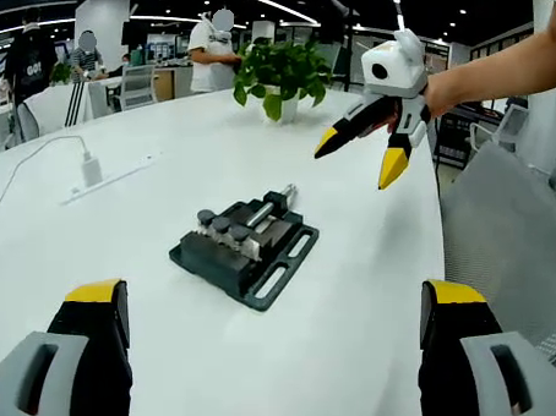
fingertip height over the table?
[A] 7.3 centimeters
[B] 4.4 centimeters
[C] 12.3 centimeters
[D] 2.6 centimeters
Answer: C
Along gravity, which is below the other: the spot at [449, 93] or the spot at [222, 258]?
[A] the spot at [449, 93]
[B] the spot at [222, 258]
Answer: B
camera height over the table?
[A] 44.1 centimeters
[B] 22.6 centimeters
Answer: B
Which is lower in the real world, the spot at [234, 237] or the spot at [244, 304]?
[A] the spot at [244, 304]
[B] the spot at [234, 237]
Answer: A
